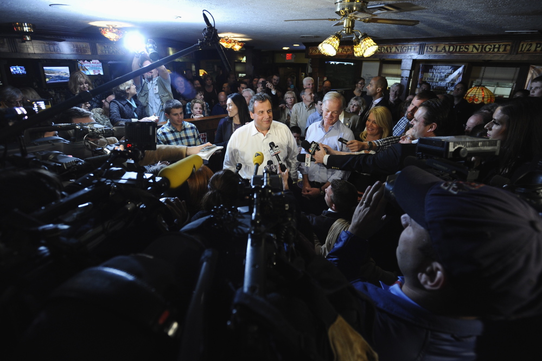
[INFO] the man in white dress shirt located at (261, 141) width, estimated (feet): 2.0
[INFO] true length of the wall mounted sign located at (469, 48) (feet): 4.1
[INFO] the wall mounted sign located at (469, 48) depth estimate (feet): 15.1
